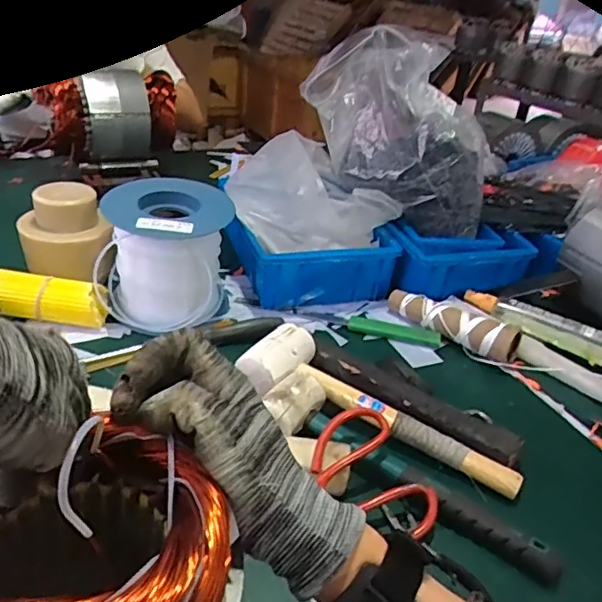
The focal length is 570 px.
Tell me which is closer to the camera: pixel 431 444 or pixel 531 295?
pixel 431 444

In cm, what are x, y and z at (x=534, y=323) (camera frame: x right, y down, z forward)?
(30.3, 2.9, 73.4)

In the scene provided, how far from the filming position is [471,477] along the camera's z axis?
20.87 inches

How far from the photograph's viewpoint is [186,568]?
0.770 ft

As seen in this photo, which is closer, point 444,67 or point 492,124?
point 492,124

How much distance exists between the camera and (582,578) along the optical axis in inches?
17.98

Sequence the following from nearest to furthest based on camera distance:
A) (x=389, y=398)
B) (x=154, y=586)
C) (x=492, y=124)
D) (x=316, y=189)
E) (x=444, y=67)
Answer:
(x=154, y=586) < (x=389, y=398) < (x=316, y=189) < (x=492, y=124) < (x=444, y=67)

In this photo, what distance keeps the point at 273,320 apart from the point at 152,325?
151mm

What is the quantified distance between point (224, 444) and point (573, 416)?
1.635 feet

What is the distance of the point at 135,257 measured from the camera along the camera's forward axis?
651mm

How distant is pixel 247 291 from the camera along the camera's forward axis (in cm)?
77.6

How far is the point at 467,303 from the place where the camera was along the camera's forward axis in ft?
2.54

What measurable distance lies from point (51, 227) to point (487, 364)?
1.793 ft

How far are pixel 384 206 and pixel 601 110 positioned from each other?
137.1 centimetres

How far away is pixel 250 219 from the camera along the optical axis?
2.486 feet

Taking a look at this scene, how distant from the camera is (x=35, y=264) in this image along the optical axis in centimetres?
68.2

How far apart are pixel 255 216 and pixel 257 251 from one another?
0.199 ft

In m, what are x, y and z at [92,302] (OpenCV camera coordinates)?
(-0.243, 0.002, 0.664)

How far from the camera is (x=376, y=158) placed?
0.79 metres

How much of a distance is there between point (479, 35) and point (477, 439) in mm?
2437

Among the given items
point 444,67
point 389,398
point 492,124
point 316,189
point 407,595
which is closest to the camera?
point 407,595

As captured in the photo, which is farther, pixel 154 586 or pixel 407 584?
pixel 407 584

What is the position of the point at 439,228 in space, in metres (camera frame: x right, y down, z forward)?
(0.191, -0.099, 0.780)
